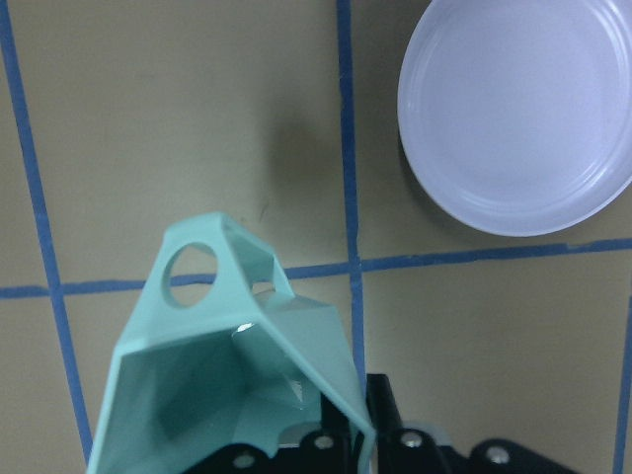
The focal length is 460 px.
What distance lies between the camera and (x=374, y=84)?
34.0cm

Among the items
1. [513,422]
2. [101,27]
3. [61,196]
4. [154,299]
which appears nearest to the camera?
[154,299]

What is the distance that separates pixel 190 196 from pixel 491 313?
0.877ft

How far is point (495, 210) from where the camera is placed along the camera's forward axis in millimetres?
357

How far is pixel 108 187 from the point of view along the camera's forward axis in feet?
1.145

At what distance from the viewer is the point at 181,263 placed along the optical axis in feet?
1.198

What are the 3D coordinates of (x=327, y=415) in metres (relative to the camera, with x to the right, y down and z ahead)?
(0.002, 0.050, 0.130)

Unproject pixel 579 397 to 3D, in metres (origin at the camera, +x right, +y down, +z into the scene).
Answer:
(0.236, 0.144, 0.414)

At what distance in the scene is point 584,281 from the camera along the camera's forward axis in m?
0.388

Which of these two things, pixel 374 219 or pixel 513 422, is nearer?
pixel 374 219

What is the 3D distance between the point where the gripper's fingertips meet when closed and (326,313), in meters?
0.034

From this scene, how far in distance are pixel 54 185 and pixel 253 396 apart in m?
0.238

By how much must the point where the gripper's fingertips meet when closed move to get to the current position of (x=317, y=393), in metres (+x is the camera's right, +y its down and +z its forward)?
(-0.013, 0.017, 0.059)

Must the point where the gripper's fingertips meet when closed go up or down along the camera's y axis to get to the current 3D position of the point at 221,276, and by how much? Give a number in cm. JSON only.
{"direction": "up", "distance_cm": 4.6}

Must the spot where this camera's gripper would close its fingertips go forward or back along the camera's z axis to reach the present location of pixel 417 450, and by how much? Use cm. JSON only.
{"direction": "back", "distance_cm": 5.1}

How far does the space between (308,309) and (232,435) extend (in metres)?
0.076

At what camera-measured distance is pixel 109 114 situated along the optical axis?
336 millimetres

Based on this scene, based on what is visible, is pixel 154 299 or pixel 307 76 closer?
pixel 154 299

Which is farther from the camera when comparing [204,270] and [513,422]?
[513,422]

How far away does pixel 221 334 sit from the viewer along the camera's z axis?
0.213 meters

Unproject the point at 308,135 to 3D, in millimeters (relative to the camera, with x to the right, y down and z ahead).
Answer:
(-8, -78, 347)

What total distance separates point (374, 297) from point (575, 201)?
0.174m

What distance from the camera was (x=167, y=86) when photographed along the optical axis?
0.334 meters

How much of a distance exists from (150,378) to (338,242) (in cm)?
23.0

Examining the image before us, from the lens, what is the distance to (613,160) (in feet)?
1.153

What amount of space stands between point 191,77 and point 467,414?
366 mm

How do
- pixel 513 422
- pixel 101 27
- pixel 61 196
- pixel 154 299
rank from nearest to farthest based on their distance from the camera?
1. pixel 154 299
2. pixel 101 27
3. pixel 61 196
4. pixel 513 422
